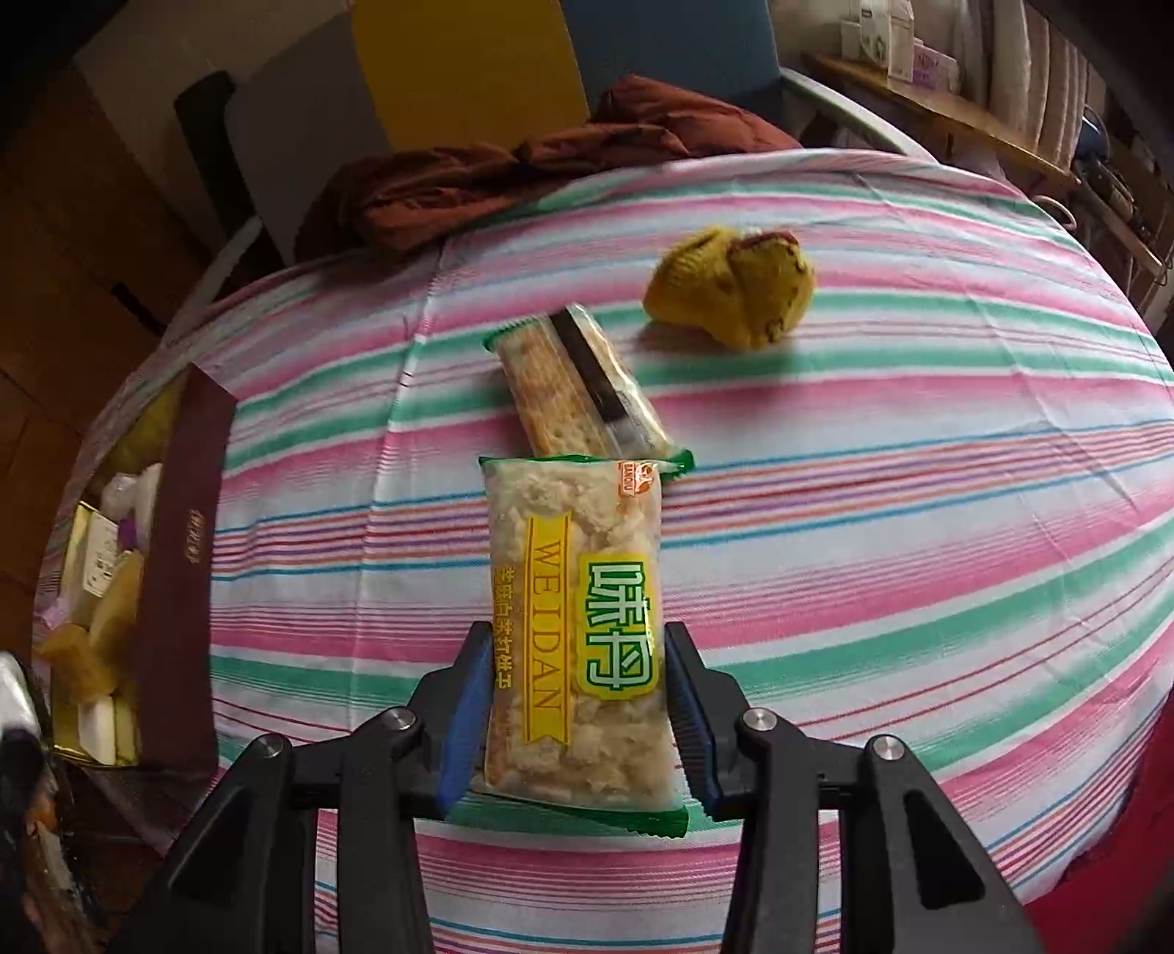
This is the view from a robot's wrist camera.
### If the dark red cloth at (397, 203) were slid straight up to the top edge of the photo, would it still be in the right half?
no

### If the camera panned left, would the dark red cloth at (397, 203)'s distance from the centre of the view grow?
no

